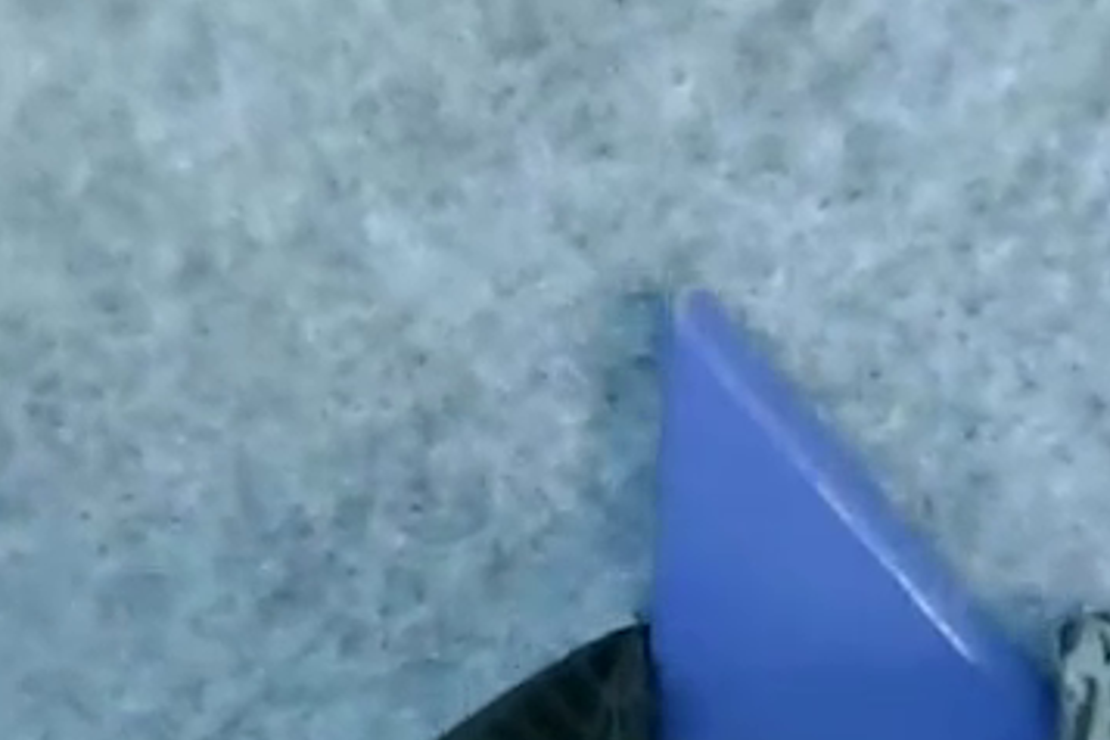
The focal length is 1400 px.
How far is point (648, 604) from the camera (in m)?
0.12
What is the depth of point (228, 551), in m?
0.12
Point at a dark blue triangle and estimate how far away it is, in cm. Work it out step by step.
Location: (785, 610)
Edge pixels: (650, 639), (1029, 651)
Apparent size = sqrt((1029 - 650)**2 + (651 - 639)**2) = 379 px
Physical size ~ 3.1 cm
Depth = focal length * physical size / apparent size = 1400 * 3.1 / 379 = 11.5 cm
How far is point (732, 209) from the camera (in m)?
0.10
